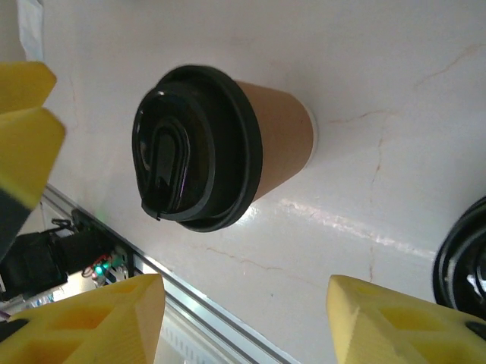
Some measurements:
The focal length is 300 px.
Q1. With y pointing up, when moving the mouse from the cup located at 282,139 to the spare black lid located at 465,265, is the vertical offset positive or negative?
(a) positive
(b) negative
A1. b

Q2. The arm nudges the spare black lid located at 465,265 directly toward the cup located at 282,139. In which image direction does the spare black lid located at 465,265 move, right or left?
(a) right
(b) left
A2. b

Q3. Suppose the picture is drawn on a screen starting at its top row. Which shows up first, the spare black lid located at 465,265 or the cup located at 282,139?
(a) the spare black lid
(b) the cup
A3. b

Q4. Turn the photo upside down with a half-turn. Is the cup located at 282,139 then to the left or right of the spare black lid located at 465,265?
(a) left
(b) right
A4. b

